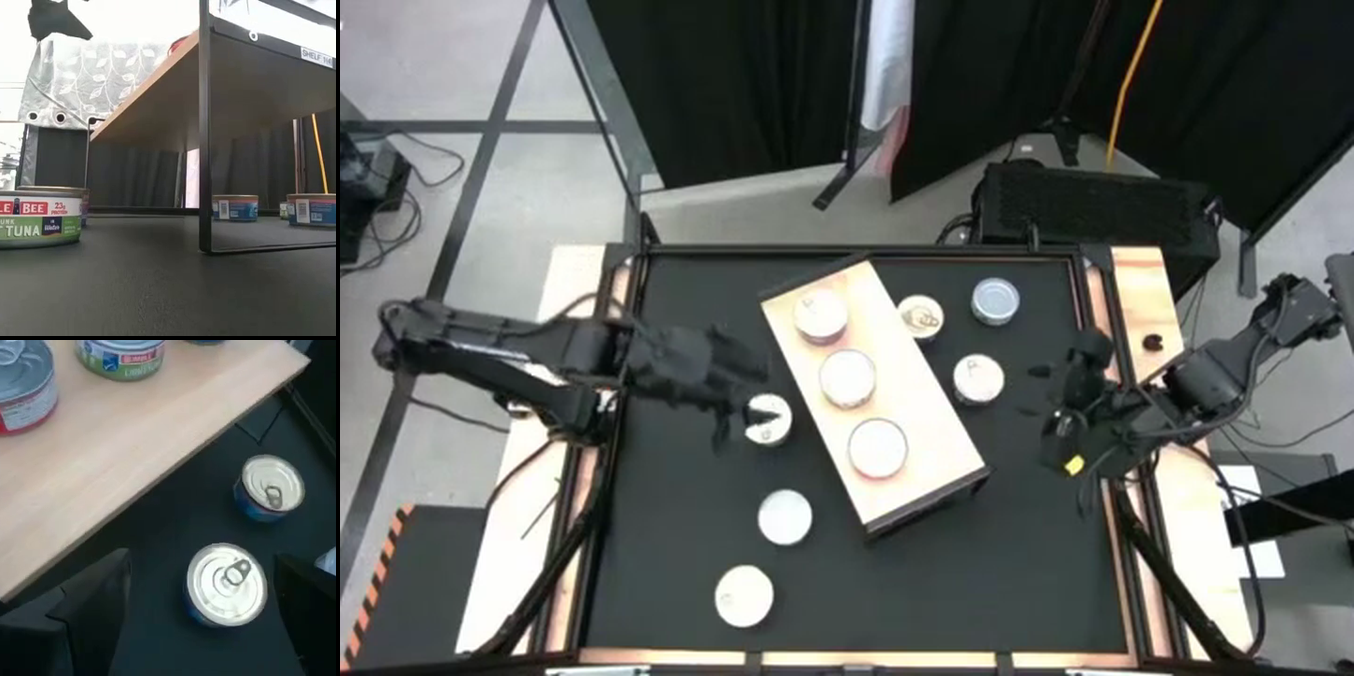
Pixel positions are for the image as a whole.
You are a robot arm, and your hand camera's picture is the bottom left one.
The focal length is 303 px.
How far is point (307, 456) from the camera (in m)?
0.486
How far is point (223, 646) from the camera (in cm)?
32.1
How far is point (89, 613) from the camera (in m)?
0.066
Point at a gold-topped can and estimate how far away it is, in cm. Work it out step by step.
Location: (228, 584)
Opposite edges: (226, 544), (226, 625)
Size in pixels = 625 − 544 = 81 px
Physical size ≈ 8.5 cm
Depth = focal length × physical size / size in pixels = 303 × 8.5 / 81 = 31.8 cm
